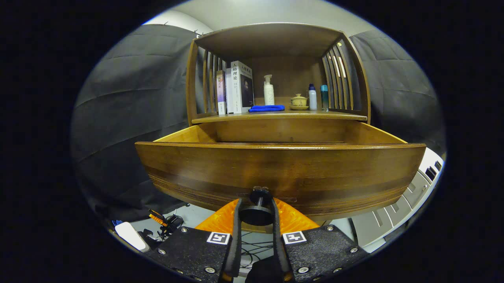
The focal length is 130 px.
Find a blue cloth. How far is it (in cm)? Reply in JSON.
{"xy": [258, 108], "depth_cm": 51.4}
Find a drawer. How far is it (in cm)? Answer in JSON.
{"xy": [335, 166], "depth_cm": 10.5}
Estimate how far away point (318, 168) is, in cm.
10.8
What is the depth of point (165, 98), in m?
0.733
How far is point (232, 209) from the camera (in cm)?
10.8
